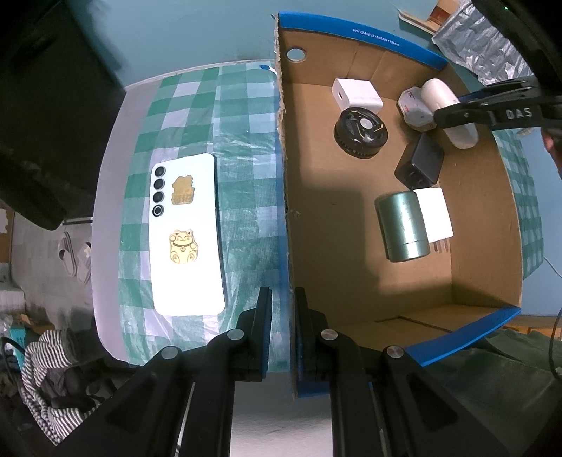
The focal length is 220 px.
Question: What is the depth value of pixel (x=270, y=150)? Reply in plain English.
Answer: Its depth is about 21.6cm.

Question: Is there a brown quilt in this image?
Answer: No

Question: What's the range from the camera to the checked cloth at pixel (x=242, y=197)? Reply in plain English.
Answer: Around 20.7cm.

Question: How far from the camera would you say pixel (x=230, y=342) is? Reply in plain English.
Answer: That's 7.3cm.

